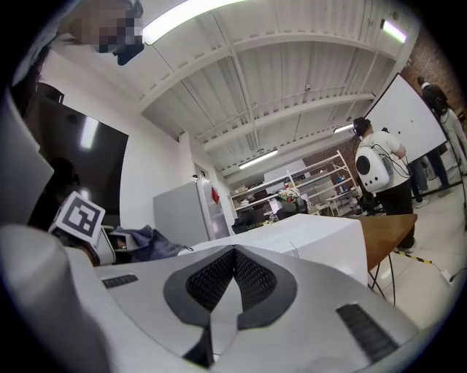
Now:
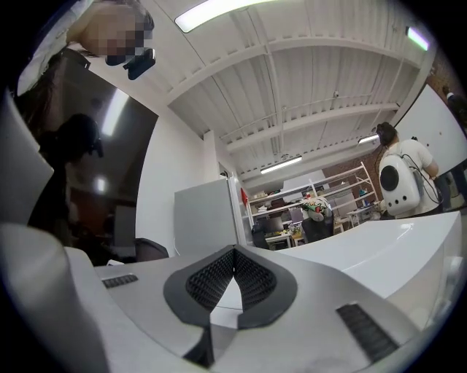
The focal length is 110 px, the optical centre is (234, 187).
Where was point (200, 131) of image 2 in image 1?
[175, 134]
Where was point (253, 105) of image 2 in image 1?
[224, 105]
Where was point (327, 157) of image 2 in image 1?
[304, 148]
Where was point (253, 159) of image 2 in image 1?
[231, 156]
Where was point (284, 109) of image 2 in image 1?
[256, 106]
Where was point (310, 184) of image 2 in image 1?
[288, 175]
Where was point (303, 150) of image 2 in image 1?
[279, 143]
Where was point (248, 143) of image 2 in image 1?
[223, 141]
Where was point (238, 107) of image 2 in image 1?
[210, 108]
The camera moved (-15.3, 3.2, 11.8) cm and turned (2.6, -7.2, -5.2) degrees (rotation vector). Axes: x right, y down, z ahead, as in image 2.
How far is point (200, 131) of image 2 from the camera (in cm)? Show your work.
Match in image 1: (175, 134)
Lens distortion: too large to triangulate
Estimated depth ≈ 195.7 cm
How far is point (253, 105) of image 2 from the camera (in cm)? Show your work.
Match in image 1: (224, 105)
Lens distortion: too large to triangulate
Estimated depth ≈ 164.2 cm
